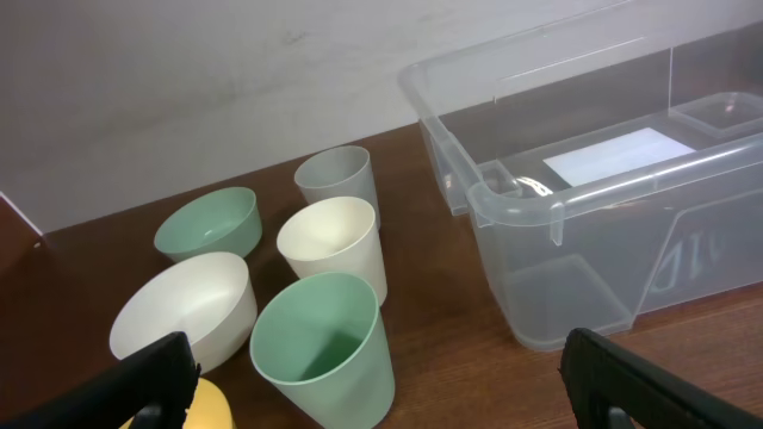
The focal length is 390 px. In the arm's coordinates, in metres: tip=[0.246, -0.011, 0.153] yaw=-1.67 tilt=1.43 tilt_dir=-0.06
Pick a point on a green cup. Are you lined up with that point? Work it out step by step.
Green cup: pixel (318, 350)
Where the gripper would land if lowered straight down: below the image
Offset right in the image ≈ -0.080 m
Offset up in the image ≈ 0.111 m
Image right, in the arm's axes = (cos(yaw), sin(yaw)) = (cos(-1.67), sin(-1.67)) = (-0.099, -0.995)
Image up, in the arm's axes = (-sin(yaw), cos(yaw)) = (0.995, -0.099)
Move = offset right · image right + offset up · image up = -0.080 · (-0.099, -0.995) + 0.111 · (0.995, -0.099) = (0.118, 0.069) m
Target = tip + move = (0.246, -0.011) + (0.118, 0.069) = (0.364, 0.058) m
Length of the move = √(0.118² + 0.069²) = 0.137 m
Lined up (within 0.02 m)? 0.137 ≥ 0.02, so no
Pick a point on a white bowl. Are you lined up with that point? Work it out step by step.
White bowl: pixel (194, 299)
Where the gripper would land if lowered straight down: below the image
Offset right in the image ≈ -0.225 m
Offset up in the image ≈ 0.203 m
Image right, in the arm's axes = (cos(yaw), sin(yaw)) = (cos(-1.67), sin(-1.67)) = (-0.099, -0.995)
Image up, in the arm's axes = (-sin(yaw), cos(yaw)) = (0.995, -0.099)
Move = offset right · image right + offset up · image up = -0.225 · (-0.099, -0.995) + 0.203 · (0.995, -0.099) = (0.224, 0.204) m
Target = tip + move = (0.246, -0.011) + (0.224, 0.204) = (0.470, 0.193) m
Length of the move = √(0.224² + 0.204²) = 0.303 m
Lined up (within 0.02 m)? 0.303 ≥ 0.02, so no
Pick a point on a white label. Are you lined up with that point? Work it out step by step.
White label: pixel (641, 148)
Where the gripper would land if lowered straight down: below the image
Offset right in the image ≈ 0.241 m
Offset up in the image ≈ 0.309 m
Image right, in the arm's axes = (cos(yaw), sin(yaw)) = (cos(-1.67), sin(-1.67)) = (-0.099, -0.995)
Image up, in the arm's axes = (-sin(yaw), cos(yaw)) = (0.995, -0.099)
Move = offset right · image right + offset up · image up = 0.241 · (-0.099, -0.995) + 0.309 · (0.995, -0.099) = (0.284, -0.270) m
Target = tip + move = (0.246, -0.011) + (0.284, -0.270) = (0.530, -0.281) m
Length of the move = √(0.284² + (-0.270)²) = 0.392 m
Lined up (within 0.02 m)? 0.392 ≥ 0.02, so no
